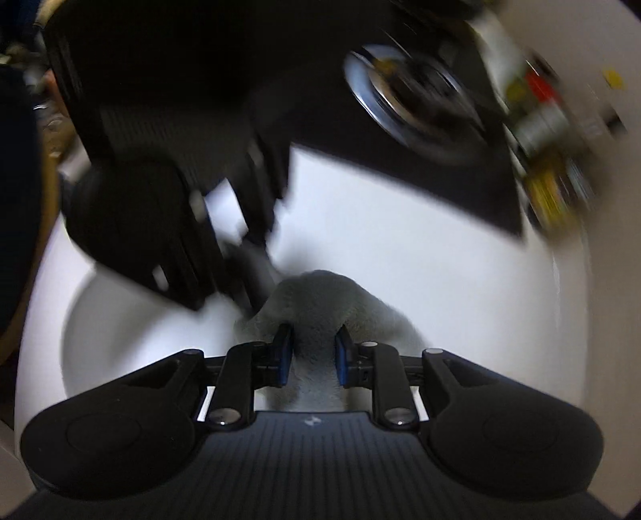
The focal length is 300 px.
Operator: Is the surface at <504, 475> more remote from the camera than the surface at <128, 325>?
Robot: No
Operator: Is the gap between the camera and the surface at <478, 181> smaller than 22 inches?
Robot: Yes
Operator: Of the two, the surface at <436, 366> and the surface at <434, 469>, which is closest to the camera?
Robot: surface at <434, 469>
